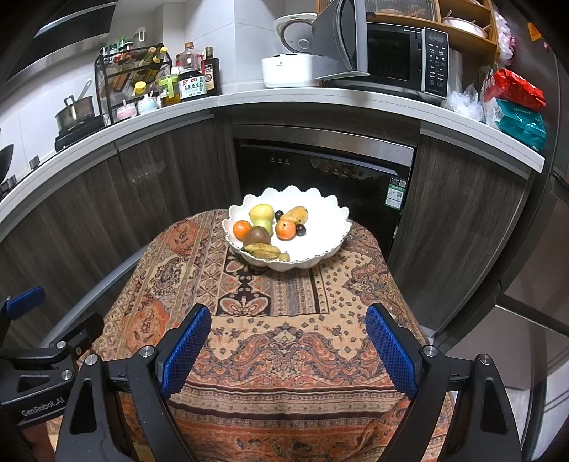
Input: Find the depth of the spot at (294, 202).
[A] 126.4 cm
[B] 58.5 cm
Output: B
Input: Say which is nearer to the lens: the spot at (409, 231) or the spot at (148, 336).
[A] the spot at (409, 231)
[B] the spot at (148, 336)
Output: B
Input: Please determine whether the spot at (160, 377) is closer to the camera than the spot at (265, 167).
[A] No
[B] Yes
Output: B
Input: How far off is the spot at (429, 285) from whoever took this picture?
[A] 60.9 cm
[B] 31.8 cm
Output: A
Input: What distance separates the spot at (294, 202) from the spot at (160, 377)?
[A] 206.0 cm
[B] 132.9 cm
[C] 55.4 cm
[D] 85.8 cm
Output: C
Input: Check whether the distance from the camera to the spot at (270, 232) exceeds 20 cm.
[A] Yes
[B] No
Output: A
